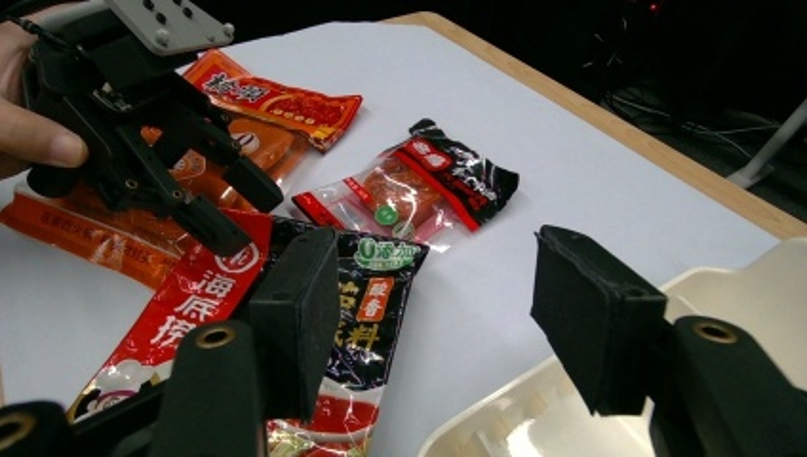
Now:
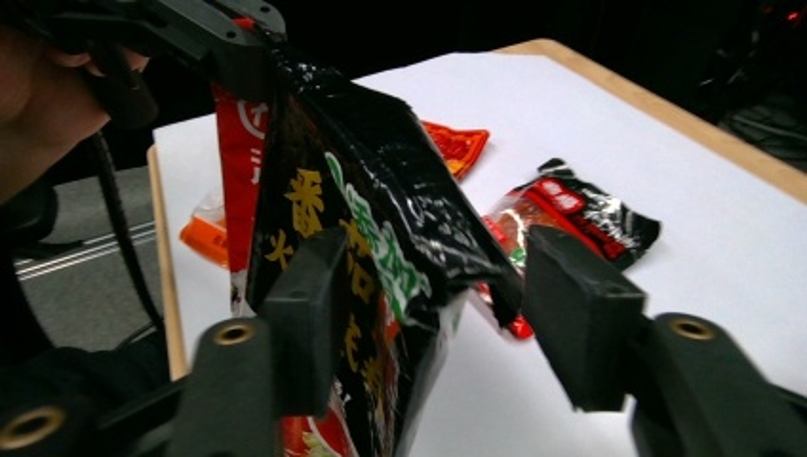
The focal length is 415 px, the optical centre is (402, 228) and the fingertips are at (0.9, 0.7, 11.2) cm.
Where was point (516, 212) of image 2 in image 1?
[385, 171]
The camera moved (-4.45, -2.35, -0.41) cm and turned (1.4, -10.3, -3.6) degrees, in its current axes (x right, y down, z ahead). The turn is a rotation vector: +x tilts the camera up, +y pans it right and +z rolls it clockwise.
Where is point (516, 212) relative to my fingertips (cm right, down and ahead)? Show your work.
In image 1: (385, 171)
Lens distortion: small
Corrected for the turn = (385, 171) rotated by (-1.4, 10.3, 3.6) degrees = (463, 182)
Shift in x = 463 - 516 = -53 px
Pixels from centre = 463 - 402 = 61 px
Depth = (focal length * move right - pixels from centre * move ahead) / shift = (415 * (-4.45) - 61 * (-0.41)) / (-53) = (-1846.75 - (-25.01)) / (-53) = -1821.74 / (-53) = 34.4 cm
Right of the camera = (x - centre x) * depth / focal length = (516 - 402) * 34.4 / 415 = 9.4 cm
Down from the camera = (y - centre y) * depth / focal length = (212 - 228) * 34.4 / 415 = -1.3 cm
Offset = (right, down, depth) - fingertips = (9.4, -1.3, 34.4) - (0.9, 0.7, 11.2) = (8.5, -2.0, 23.2) cm
Between the fingers? no
